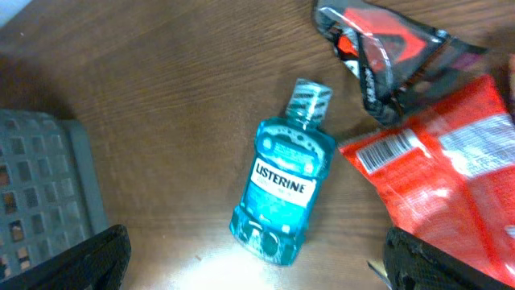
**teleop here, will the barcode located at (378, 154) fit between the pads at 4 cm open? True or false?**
true

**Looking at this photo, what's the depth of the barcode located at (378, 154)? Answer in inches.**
7.8 in.

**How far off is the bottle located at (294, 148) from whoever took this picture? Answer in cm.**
Its depth is about 22.1 cm.

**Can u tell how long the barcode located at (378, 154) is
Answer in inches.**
Probably 1.7 in.

